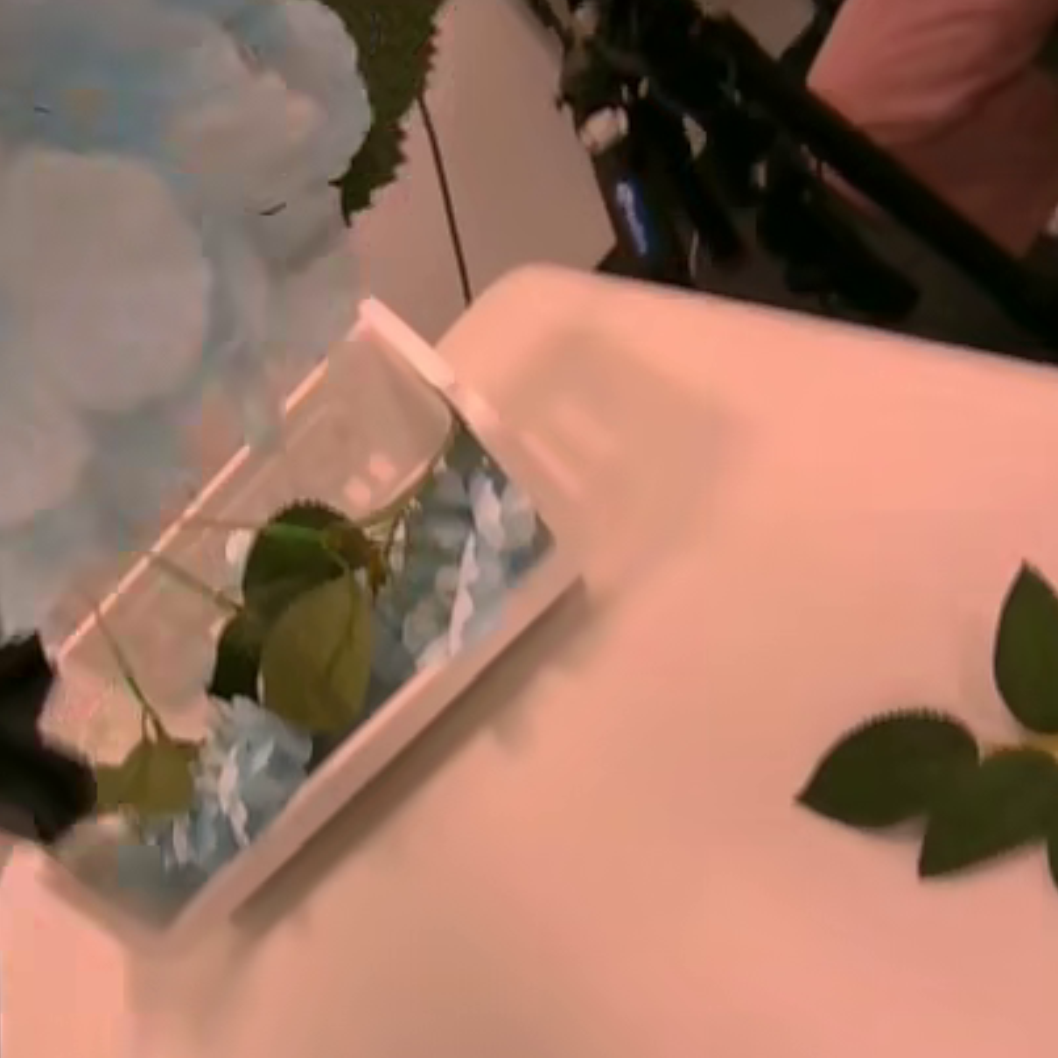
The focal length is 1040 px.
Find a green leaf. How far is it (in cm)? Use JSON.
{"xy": [1040, 662], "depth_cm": 35.2}
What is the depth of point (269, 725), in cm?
60.6
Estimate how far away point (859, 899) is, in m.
0.378
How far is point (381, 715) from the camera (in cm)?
57.4
